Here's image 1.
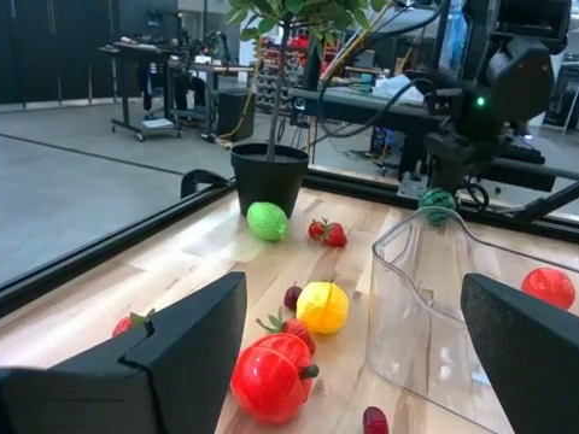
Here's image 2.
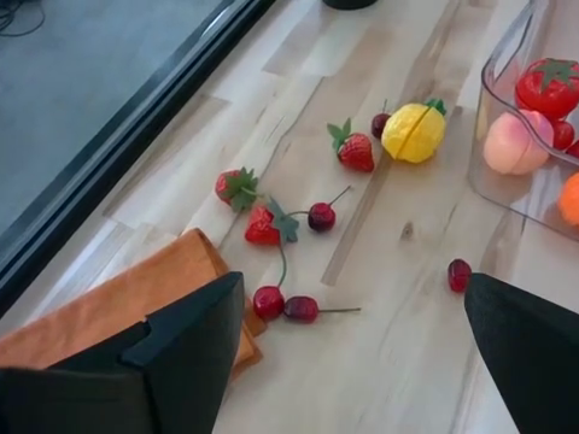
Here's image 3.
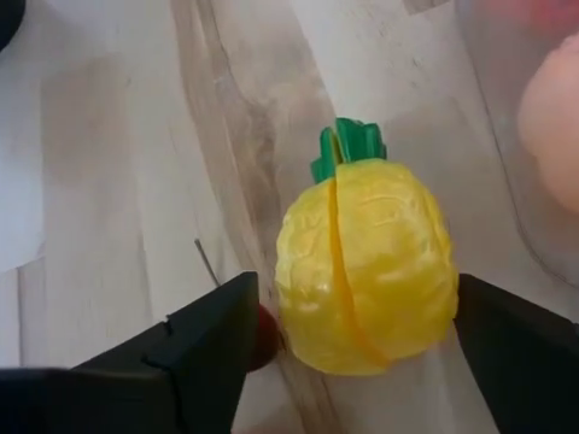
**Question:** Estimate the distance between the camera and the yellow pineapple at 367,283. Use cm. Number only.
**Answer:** 8.8

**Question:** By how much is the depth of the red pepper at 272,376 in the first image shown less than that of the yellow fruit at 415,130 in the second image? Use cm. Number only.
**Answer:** 6.9

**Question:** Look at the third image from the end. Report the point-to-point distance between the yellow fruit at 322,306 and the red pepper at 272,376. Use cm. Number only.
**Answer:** 11.1

